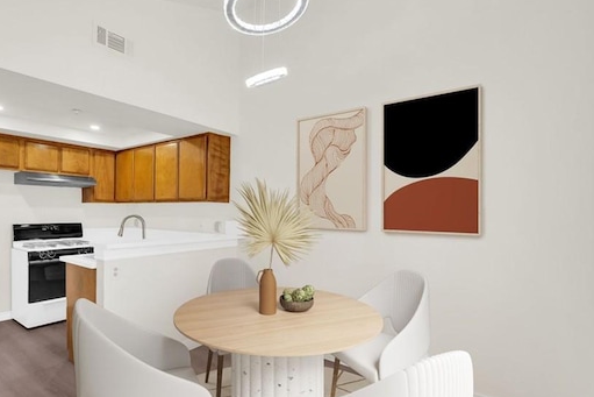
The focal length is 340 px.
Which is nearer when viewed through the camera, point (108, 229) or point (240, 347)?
point (240, 347)

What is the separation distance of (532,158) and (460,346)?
130 centimetres

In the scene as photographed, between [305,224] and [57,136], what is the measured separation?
3799mm

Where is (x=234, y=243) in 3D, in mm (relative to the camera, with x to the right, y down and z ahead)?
(-658, 478, 3512)

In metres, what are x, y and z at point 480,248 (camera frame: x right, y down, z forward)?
(1.20, 0.33, 2.23)

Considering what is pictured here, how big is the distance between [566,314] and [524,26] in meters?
1.73

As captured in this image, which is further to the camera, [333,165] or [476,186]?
[333,165]

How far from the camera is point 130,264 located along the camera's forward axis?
8.78 feet

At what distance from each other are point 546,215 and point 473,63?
1074 millimetres

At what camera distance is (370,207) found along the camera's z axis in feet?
8.94

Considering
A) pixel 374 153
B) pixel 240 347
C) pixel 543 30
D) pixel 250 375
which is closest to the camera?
pixel 240 347

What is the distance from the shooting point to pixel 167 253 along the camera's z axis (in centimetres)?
293

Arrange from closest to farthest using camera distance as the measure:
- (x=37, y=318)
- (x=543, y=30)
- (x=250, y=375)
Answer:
(x=250, y=375) < (x=543, y=30) < (x=37, y=318)

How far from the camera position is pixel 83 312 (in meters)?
1.47

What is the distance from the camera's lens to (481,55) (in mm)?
2268

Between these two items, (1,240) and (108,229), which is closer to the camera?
(1,240)

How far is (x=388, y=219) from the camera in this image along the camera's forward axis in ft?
8.53

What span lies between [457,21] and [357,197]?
1387 millimetres

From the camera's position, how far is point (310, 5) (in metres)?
3.18

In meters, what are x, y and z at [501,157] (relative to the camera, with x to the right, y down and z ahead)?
(1.29, -0.25, 2.18)

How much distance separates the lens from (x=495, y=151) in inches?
86.7

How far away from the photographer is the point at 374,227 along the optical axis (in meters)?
2.70

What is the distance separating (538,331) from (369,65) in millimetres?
2177
